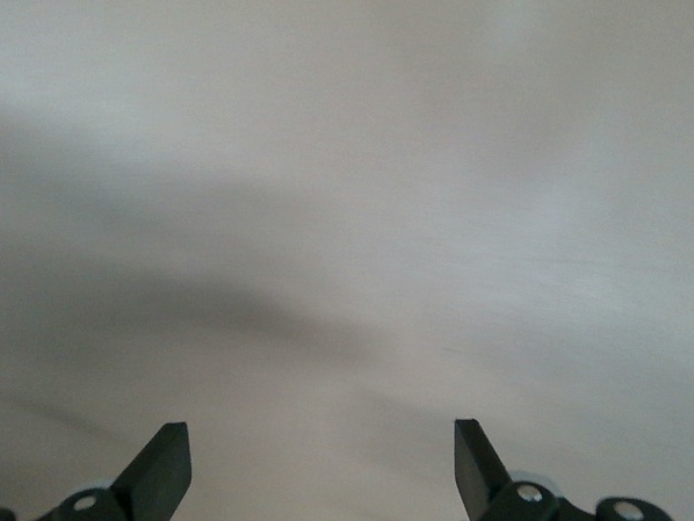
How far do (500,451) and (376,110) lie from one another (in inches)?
8.83

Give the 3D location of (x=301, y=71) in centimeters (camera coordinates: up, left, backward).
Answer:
(11.0, 2.7, -26.1)

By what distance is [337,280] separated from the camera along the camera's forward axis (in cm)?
27.1

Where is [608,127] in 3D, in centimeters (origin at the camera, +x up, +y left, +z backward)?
(8.0, -15.6, -26.5)

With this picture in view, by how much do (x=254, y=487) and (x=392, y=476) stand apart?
8.8 cm

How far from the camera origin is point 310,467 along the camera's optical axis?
281mm

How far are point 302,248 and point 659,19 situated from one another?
249mm

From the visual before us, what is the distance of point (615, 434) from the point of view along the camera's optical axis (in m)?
0.280

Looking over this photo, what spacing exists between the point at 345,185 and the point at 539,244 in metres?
0.123

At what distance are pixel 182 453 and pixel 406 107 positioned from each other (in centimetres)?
21.2

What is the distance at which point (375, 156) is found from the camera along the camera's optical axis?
10.46 inches

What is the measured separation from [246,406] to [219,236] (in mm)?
107

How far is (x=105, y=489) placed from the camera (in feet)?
0.358

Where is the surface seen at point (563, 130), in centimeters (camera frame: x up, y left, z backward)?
(7.7, -12.9, -26.5)

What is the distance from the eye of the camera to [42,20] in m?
0.259

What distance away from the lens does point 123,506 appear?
11.1 centimetres

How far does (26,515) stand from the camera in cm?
28.0

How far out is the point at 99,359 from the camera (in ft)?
0.900
